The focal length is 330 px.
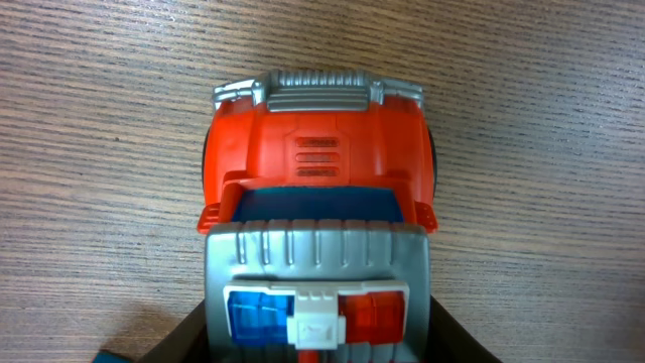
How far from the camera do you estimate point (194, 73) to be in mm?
105

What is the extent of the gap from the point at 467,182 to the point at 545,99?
0.04 metres

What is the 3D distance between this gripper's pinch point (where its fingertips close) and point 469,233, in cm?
7.4

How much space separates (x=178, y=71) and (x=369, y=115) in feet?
0.23

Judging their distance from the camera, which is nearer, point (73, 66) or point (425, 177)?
point (425, 177)

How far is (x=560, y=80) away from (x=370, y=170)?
0.09 m

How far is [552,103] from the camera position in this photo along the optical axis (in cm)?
11.5

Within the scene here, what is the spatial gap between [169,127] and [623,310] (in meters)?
0.22

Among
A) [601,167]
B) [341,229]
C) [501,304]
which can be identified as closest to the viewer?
[341,229]

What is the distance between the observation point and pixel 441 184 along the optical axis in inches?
4.92

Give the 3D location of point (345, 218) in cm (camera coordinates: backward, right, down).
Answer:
(-6.3, 0.4, 0.7)

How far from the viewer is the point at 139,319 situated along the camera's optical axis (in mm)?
143

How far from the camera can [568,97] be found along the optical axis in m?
0.12

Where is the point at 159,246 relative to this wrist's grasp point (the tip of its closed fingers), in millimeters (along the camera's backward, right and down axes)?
(-34, -64, -8)

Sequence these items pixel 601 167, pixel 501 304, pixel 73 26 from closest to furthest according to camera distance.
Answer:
pixel 73 26 → pixel 601 167 → pixel 501 304

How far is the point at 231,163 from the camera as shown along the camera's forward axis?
70 millimetres

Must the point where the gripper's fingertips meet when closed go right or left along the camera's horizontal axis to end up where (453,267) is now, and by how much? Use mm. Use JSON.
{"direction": "right", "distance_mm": 57}

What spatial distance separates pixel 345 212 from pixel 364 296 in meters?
0.02

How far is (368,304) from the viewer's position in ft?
0.18

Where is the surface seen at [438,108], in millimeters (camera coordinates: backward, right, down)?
(-114, 40, -26)

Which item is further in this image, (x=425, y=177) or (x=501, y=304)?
(x=501, y=304)

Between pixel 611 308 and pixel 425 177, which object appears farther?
pixel 611 308

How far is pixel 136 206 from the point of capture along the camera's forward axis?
122mm

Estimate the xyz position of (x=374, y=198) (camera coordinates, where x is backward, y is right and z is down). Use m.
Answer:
(-0.066, 0.010, 0.003)

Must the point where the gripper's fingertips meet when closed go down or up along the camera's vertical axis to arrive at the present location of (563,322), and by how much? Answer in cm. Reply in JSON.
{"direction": "down", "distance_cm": 3.5}

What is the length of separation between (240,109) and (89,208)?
0.09m

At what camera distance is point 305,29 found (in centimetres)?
10.2
